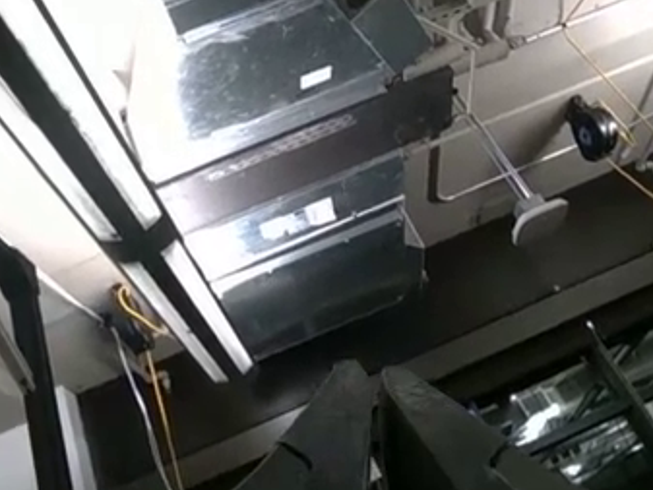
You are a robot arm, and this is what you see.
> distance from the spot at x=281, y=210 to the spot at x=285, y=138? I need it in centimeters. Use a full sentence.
The Euclidean distance from the spot at x=281, y=210 to the spot at x=285, y=138 measures 41.6 cm.
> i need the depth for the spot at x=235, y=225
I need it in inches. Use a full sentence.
The spot at x=235, y=225 is at a depth of 106.8 in.
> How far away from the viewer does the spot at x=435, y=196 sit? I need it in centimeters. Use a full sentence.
The range from the camera to the spot at x=435, y=196 is 377.8 cm.
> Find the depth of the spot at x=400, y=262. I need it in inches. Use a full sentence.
In this image, the depth of the spot at x=400, y=262 is roughly 135.3 in.
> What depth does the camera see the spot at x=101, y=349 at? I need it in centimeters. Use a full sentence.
Relative to the camera, the spot at x=101, y=349 sits at a depth of 348.9 cm.
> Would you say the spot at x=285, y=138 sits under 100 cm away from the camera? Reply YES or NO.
NO
